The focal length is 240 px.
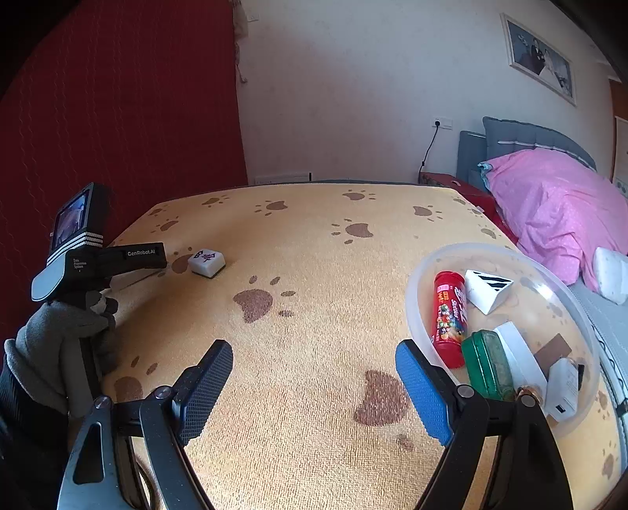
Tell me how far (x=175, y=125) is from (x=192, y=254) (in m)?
0.669

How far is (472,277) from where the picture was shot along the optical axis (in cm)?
19.9

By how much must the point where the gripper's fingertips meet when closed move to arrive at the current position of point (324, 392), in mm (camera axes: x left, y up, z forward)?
(-5, -43, 25)

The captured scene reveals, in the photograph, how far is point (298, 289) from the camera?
239 mm

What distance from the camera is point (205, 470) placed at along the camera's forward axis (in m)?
0.106

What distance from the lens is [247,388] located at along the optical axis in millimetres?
158

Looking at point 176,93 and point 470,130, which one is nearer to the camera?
point 176,93

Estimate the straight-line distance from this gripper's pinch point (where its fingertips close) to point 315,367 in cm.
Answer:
5.2

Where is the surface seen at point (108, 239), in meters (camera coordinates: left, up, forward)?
(0.456, 0.083, 0.384)

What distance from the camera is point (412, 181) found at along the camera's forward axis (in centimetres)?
153.5

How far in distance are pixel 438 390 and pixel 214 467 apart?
0.460 ft

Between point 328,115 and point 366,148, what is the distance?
0.338 metres

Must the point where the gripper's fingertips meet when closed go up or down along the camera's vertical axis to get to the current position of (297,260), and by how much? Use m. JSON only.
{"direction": "up", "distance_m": 0.056}

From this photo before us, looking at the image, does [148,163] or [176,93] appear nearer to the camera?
[148,163]

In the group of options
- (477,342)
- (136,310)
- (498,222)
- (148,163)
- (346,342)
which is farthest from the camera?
(498,222)

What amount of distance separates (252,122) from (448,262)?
1.589 metres

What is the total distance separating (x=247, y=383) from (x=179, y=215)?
41.6 cm

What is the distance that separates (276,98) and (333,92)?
37.2 cm

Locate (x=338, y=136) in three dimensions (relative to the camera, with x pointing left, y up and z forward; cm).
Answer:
(-15.4, 92.5, 140.4)

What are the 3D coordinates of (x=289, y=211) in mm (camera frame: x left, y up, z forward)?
(43, 108, 389)

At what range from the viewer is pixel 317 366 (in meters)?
0.172

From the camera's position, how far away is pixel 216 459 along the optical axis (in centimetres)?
11.3

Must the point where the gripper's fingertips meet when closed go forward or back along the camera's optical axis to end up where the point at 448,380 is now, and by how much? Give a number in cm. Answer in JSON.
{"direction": "back", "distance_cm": 5.4}

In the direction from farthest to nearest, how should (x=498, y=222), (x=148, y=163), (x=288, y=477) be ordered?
1. (x=498, y=222)
2. (x=148, y=163)
3. (x=288, y=477)

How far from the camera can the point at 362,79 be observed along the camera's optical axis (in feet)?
3.783

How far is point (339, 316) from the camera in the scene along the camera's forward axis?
210 mm

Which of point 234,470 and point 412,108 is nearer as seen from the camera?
point 234,470
